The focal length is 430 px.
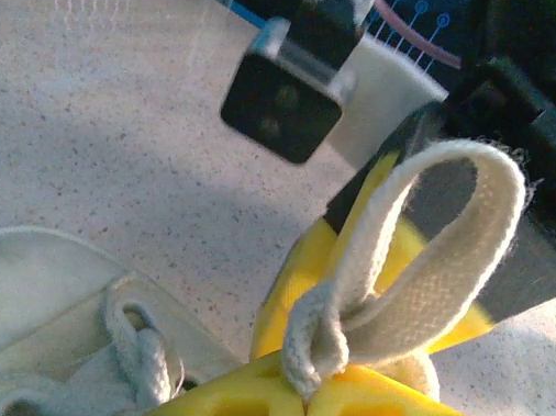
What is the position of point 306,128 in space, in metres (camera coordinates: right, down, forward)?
(0.011, -0.029, 0.160)

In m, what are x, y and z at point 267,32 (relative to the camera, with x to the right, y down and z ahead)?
(-0.003, -0.060, 0.149)

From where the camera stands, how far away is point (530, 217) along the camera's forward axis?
0.395 ft

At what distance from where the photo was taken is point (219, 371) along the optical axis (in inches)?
4.94

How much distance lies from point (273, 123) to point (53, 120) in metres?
0.18

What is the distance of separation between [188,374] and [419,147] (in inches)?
3.45

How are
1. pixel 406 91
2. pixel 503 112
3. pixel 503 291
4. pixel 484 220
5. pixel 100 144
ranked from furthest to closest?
pixel 100 144 → pixel 406 91 → pixel 503 112 → pixel 503 291 → pixel 484 220

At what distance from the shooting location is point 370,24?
0.65 metres

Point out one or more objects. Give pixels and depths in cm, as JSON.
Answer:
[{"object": "shoe", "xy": [25, 311], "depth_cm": 12.1}]

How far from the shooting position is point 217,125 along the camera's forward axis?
362mm

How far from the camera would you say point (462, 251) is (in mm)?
71

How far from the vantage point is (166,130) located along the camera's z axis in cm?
32.3

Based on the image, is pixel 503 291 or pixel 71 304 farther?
pixel 71 304

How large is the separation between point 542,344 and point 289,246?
0.21 metres

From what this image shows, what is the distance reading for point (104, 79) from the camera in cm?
34.3

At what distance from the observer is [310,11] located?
0.15 meters

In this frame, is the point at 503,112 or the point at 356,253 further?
the point at 503,112
